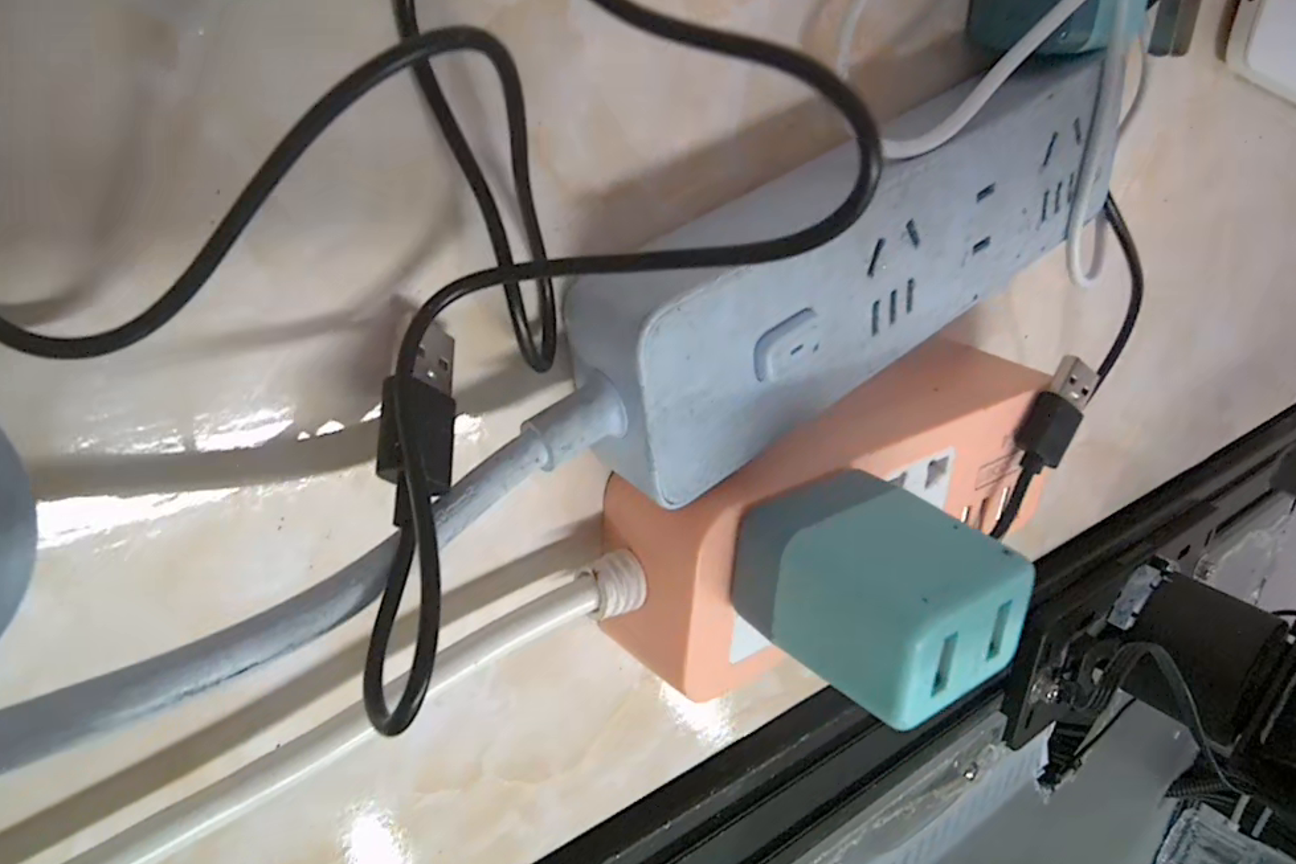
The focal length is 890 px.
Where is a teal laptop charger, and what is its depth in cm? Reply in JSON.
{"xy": [890, 594], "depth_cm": 16.7}
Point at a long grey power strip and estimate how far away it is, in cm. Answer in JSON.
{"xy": [731, 352], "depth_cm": 17.3}
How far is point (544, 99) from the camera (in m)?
0.160
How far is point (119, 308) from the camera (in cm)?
12.9
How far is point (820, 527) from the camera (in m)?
0.183
